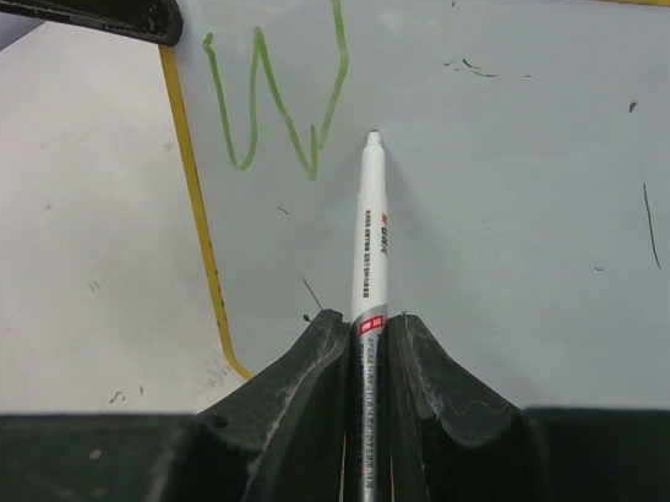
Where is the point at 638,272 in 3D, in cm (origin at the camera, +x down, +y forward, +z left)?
(0.7, 17.6, -10.6)

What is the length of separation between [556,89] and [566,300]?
0.08 m

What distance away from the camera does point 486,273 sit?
0.20m

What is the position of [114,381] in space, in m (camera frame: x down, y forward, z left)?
(0.080, 0.336, 0.134)

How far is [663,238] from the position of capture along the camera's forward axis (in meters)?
0.17

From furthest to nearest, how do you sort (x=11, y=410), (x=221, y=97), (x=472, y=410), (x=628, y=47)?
(x=11, y=410), (x=221, y=97), (x=628, y=47), (x=472, y=410)

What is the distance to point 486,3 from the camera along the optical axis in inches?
5.84

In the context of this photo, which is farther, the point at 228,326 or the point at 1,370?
the point at 1,370

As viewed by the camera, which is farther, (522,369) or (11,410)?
(11,410)

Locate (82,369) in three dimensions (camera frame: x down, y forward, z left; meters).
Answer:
(0.074, 0.344, 0.157)

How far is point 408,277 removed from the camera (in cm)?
21.4

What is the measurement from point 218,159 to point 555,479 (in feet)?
0.67

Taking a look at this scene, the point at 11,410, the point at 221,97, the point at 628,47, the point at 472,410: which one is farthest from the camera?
the point at 11,410

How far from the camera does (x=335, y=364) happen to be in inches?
4.01

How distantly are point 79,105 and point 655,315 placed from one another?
455 millimetres

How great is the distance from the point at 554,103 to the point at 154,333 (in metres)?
0.28

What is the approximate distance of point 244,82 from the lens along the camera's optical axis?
194 millimetres

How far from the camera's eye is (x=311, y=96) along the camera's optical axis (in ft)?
0.61

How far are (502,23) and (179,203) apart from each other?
0.962ft

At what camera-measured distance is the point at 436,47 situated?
161 mm

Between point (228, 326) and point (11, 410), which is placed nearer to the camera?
point (228, 326)

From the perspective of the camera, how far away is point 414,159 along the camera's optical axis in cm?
18.5

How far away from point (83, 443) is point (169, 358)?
322 millimetres
